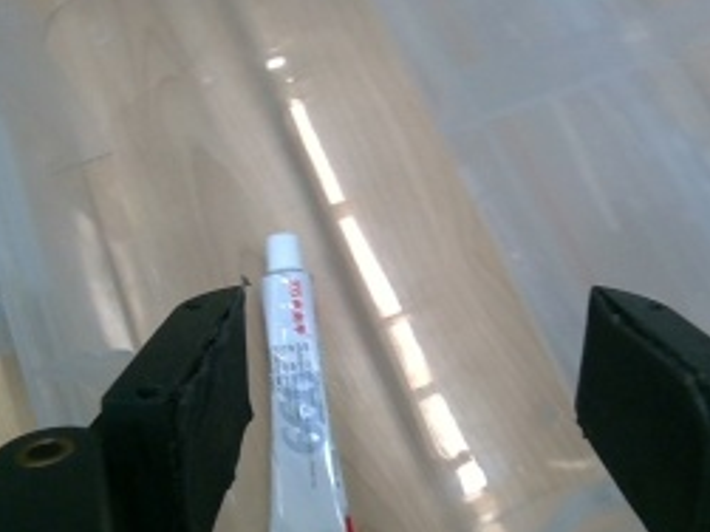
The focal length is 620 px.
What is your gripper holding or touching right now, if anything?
Nothing, it's open and empty.
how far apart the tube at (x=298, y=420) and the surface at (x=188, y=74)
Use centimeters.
17.3 centimetres
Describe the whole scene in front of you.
Two black gripper fingers reach in from the lower left and lower right, with an open gap between them. A white and pale blue tube with red and dark printing lies near the left finger, its cap pointing away. Around it are a light wood-grain surface and clear or translucent material, with a broken line of bright reflections running diagonally through the middle.
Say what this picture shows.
A wrist-camera view of an open black gripper above a white tube with red and dark printing, with a light wood-grain surface and shiny translucent material around it.
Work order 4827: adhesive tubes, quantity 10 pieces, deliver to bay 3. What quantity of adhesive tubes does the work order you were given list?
10 pieces
